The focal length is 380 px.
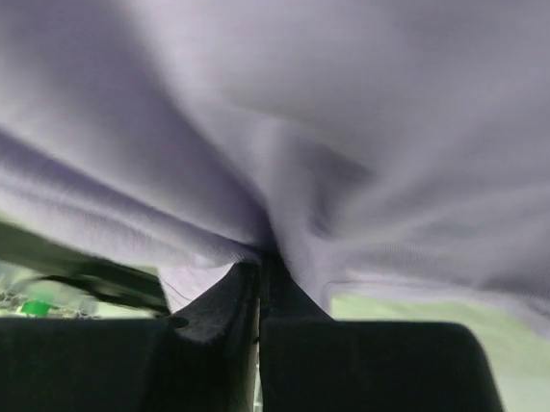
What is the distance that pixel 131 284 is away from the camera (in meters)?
0.258

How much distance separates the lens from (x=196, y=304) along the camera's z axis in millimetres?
86

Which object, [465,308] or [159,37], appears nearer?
[159,37]

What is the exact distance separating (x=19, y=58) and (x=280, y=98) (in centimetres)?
6.3

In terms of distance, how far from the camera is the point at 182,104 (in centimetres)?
9.4

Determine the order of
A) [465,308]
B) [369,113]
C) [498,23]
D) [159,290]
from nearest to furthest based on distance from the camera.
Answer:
[498,23]
[369,113]
[465,308]
[159,290]

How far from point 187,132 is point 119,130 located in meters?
0.020

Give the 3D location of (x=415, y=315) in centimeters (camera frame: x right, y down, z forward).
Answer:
(7.3, 5.7, 19.7)

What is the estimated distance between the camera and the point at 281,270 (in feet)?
0.369

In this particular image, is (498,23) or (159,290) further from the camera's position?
(159,290)

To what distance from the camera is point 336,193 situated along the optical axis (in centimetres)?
11.6

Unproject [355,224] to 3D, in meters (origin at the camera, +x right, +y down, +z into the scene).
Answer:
(0.027, 0.006, 0.129)

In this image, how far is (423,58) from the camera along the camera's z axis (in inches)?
2.85

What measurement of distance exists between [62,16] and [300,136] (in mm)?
58

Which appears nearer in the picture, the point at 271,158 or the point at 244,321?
the point at 244,321

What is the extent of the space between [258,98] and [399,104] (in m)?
0.032

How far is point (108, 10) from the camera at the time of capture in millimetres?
75

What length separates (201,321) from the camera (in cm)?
7.4

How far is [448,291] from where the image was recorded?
0.156 m

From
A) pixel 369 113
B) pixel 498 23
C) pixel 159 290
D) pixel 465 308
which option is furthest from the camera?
pixel 159 290

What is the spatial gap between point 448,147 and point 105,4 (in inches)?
3.20

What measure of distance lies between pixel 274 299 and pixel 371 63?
5.6 cm

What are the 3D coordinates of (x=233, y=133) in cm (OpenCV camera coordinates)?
(-1.1, -1.9, 10.0)
